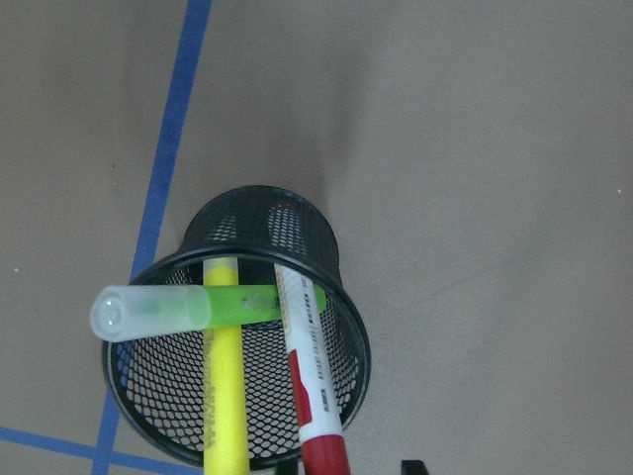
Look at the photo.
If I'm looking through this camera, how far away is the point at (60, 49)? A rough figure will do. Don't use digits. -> Eight inches.
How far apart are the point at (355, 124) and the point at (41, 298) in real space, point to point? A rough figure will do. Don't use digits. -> Seven inches.
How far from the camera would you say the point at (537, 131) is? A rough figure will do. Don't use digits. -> Nine inches.
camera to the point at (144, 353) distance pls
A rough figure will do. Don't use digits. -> Seven inches.
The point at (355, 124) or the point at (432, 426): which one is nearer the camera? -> The point at (355, 124).
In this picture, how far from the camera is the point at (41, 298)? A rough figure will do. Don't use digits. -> Ten inches.
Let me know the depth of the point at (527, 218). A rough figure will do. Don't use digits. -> Nine inches.
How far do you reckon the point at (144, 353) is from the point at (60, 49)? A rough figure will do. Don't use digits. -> Six inches.
